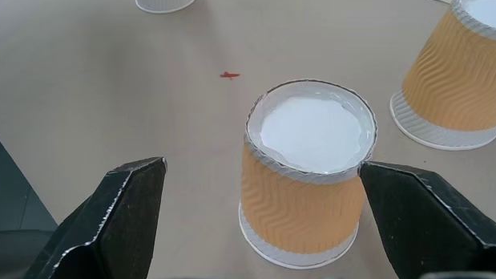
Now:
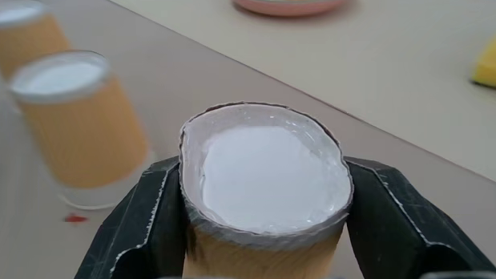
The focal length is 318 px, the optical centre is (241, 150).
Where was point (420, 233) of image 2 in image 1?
on the gripper
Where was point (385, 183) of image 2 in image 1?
on the gripper
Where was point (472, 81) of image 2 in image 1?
out of view
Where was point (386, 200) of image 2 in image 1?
on the gripper
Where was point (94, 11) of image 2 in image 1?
out of view
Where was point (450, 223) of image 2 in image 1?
on the gripper
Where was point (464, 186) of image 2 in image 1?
out of view
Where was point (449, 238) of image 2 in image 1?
on the gripper
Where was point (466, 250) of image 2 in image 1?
on the gripper
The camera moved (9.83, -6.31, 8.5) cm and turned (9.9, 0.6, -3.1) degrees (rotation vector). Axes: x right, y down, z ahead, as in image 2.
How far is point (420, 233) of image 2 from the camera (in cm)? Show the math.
Match in image 1: it moves with the camera, so can't triangulate
Depth by eye ≈ 6.1 cm
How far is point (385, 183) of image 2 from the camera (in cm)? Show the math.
Match in image 1: it moves with the camera, so can't triangulate
Depth by eye ≈ 7.6 cm
